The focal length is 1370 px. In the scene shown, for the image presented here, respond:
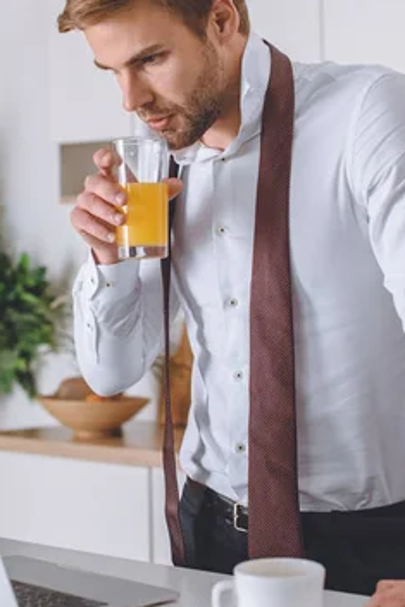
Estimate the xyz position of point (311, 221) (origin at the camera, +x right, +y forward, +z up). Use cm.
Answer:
(15, 193, 12)

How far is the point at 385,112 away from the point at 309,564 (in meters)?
0.73

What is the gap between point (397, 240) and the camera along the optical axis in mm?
1741

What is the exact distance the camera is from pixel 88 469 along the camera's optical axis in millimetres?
3912

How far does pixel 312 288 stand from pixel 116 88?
7.30 feet

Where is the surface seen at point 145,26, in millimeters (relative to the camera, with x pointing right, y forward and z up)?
(-81, 1923, 391)

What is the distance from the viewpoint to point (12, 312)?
4.57 m

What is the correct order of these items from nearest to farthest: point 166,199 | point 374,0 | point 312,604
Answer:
point 312,604, point 166,199, point 374,0

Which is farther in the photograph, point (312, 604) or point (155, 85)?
point (155, 85)

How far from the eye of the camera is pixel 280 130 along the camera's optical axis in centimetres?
199

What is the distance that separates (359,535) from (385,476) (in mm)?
89

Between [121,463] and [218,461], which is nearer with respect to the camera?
[218,461]

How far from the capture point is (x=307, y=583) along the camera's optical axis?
4.35 ft

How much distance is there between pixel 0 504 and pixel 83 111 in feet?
4.00

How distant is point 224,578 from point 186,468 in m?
0.33

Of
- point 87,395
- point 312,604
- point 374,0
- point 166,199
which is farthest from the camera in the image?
point 87,395

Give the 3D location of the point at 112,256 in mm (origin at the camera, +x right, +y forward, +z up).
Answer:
(-129, 1977, 68)

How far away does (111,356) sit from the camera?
2148 millimetres

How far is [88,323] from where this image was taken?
83.1 inches

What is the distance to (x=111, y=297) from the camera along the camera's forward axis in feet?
6.76

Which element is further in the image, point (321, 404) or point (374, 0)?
point (374, 0)

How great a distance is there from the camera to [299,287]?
193cm

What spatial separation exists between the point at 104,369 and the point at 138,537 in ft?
5.52
